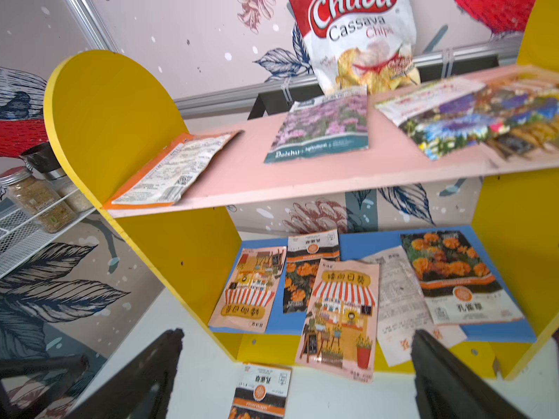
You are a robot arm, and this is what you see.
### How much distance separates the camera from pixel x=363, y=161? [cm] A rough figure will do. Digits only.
21

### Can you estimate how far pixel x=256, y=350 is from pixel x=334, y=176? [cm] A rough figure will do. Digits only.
45

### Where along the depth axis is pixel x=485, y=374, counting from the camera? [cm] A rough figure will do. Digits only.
38

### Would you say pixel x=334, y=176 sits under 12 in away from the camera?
yes

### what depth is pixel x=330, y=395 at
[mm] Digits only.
428

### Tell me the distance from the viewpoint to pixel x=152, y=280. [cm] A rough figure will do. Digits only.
78

